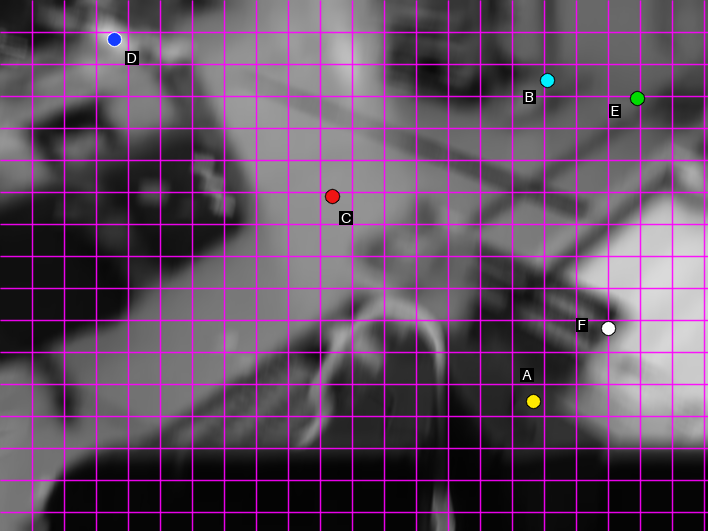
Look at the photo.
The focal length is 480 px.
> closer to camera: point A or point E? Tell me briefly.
Point A is closer to the camera.
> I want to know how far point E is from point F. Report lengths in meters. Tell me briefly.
Around 2.76 m.
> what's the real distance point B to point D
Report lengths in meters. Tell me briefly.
Around 2.25 m.
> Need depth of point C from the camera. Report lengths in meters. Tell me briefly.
Roughly 2.56 m.
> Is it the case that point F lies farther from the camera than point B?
No.
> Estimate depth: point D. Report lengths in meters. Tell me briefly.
The camera is 2.23 m from point D.
